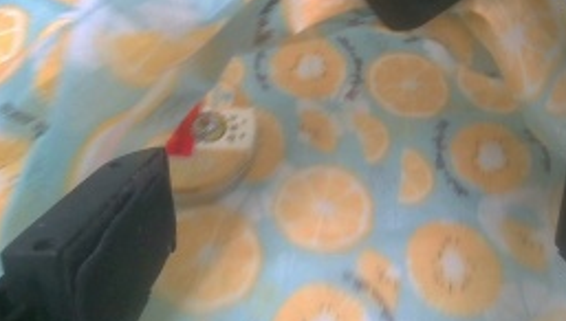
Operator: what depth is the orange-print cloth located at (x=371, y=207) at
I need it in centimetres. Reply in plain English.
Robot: The distance from the camera to the orange-print cloth located at (x=371, y=207) is 24.3 centimetres.
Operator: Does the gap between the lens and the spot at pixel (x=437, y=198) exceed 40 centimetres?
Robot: No.
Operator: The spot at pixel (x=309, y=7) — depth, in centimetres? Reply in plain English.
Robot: In this image, the depth of the spot at pixel (x=309, y=7) is roughly 14.1 centimetres.
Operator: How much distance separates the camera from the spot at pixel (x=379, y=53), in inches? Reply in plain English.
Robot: From the lens, the spot at pixel (x=379, y=53) is about 10.5 inches away.
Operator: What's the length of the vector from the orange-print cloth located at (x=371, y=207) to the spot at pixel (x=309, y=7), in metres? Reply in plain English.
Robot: Taking depth into account, the orange-print cloth located at (x=371, y=207) and the spot at pixel (x=309, y=7) are 0.129 metres apart.
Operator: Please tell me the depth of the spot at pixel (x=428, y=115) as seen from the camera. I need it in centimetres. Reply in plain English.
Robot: The spot at pixel (x=428, y=115) lies at roughly 25.9 centimetres from the camera.
